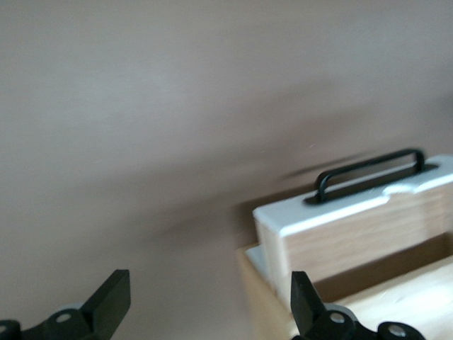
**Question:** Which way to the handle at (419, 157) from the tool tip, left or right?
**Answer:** right

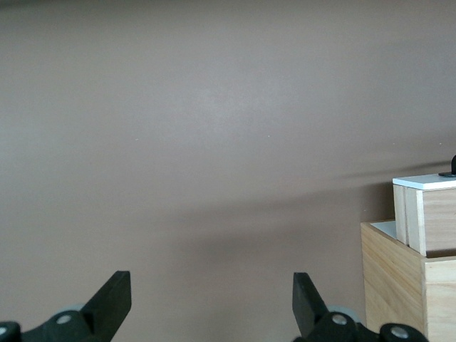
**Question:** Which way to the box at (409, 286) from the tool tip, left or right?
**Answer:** right

